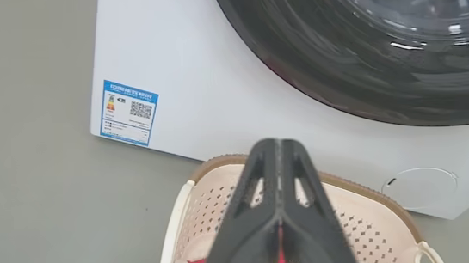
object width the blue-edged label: 3 in
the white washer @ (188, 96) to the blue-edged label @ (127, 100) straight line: 3 in
